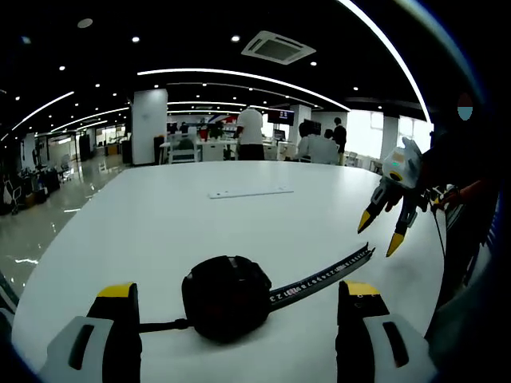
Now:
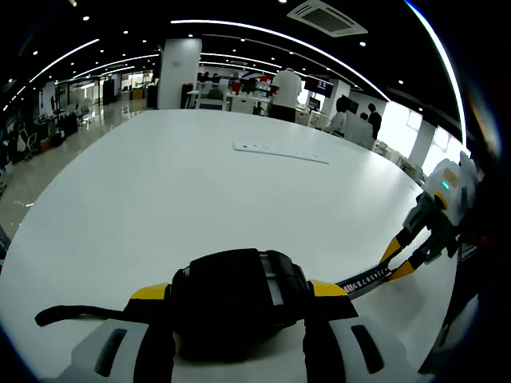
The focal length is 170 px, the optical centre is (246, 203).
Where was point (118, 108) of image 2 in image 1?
[95, 164]
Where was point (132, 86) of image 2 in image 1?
[106, 141]
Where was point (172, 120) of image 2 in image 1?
[149, 179]
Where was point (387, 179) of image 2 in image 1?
[357, 188]
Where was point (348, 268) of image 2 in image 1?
[321, 270]
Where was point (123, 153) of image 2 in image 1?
[117, 212]
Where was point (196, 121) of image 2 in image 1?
[171, 177]
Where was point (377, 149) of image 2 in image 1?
[348, 161]
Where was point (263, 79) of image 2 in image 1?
[229, 120]
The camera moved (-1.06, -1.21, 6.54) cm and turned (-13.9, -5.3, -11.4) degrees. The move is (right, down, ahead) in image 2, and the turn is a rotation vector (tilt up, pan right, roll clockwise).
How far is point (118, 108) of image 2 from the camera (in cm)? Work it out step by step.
Same point in image 1: (95, 164)
Lens distortion: too large to triangulate
Depth ≈ 335.2 cm
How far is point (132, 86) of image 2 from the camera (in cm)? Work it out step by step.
Same point in image 1: (106, 141)
Lens distortion: too large to triangulate
Depth ≈ 375.9 cm
